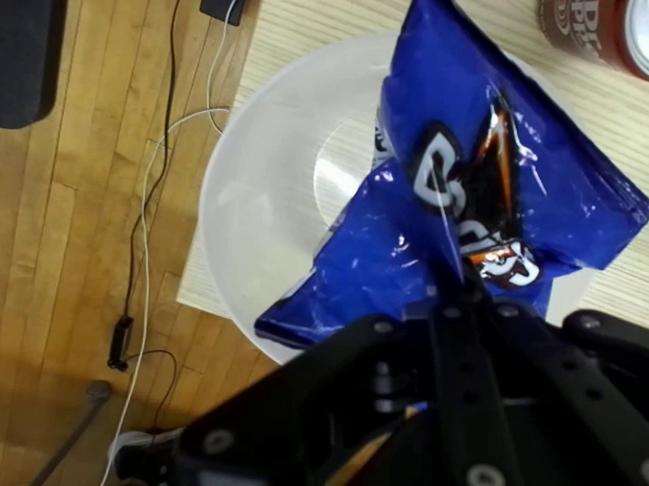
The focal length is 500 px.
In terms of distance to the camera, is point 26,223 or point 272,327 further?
point 26,223

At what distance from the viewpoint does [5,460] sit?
1.663 metres

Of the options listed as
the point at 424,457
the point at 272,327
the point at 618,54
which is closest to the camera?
the point at 424,457

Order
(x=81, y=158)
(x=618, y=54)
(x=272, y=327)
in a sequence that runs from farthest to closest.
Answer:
(x=81, y=158) > (x=618, y=54) > (x=272, y=327)

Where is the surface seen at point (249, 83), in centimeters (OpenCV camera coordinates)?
(-4.5, -9.7, 30.3)

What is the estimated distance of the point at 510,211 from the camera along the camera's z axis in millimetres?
139

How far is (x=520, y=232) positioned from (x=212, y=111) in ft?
3.498

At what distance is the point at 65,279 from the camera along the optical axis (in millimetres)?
1365

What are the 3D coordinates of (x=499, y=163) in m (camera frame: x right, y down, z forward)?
(0.049, -0.022, 0.135)

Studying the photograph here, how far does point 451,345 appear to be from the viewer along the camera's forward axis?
0.104 metres

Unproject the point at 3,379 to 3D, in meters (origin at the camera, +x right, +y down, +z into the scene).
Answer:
(-0.934, 0.401, 1.526)

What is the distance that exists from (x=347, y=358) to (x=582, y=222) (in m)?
0.083

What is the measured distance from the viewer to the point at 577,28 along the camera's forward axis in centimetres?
22.6

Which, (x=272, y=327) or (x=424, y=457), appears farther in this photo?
(x=272, y=327)

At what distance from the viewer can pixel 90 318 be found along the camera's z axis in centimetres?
142.0

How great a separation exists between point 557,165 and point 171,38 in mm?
1085

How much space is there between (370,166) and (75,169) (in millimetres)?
1101

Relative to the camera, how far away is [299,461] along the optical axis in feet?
0.290

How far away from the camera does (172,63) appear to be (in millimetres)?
1092

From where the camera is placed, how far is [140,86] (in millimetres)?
1121

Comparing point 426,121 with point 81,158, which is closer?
point 426,121

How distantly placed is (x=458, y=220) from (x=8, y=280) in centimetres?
151.2

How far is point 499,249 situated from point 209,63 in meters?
1.066
